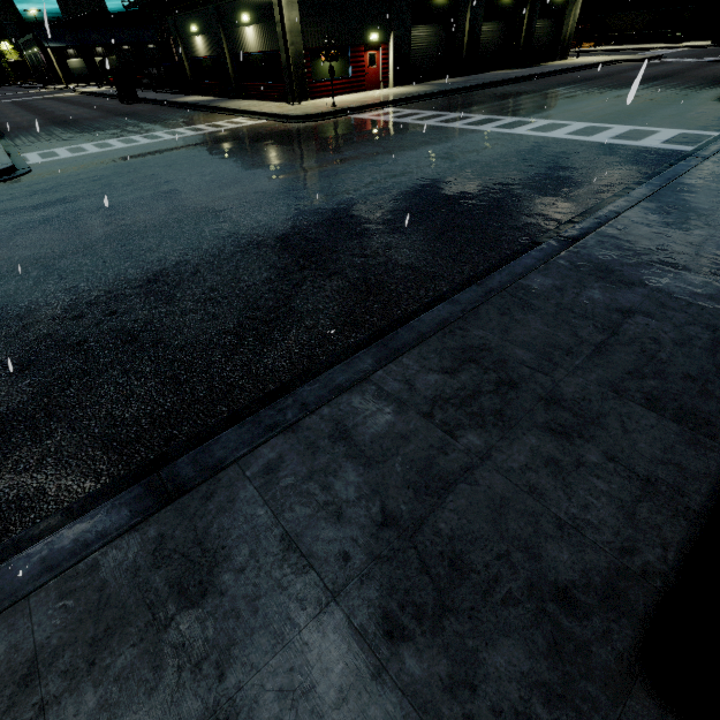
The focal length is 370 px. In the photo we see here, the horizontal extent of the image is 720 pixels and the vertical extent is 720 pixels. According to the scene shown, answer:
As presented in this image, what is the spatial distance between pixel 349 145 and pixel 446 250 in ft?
30.0

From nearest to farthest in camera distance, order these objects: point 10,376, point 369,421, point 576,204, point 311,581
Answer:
point 311,581
point 369,421
point 10,376
point 576,204

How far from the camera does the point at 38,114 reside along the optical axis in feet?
96.6

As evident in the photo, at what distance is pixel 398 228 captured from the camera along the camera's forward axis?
697 cm

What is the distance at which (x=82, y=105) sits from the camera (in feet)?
111

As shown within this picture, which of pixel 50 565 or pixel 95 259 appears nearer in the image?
pixel 50 565

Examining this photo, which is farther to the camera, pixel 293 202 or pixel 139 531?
pixel 293 202

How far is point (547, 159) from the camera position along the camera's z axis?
10.1 m

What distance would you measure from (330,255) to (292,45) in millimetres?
21592

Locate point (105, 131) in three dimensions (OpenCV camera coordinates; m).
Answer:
(-13.41, -12.00, 19.48)

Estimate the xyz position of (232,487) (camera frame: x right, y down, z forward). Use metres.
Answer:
(-0.94, 0.94, 2.69)

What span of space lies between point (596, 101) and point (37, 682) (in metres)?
24.1

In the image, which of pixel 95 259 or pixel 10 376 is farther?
pixel 95 259

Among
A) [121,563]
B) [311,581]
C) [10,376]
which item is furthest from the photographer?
[10,376]

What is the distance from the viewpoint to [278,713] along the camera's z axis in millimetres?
1748

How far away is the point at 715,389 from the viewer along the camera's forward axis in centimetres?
313

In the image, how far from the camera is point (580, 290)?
445 cm

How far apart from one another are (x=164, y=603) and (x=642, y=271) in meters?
5.96

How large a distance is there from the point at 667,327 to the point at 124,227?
9524mm

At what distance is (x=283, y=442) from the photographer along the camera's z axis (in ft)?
9.75

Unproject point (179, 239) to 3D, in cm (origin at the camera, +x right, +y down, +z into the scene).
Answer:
(-354, -236, 723)

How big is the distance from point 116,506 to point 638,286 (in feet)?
18.8

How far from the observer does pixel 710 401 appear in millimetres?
3041
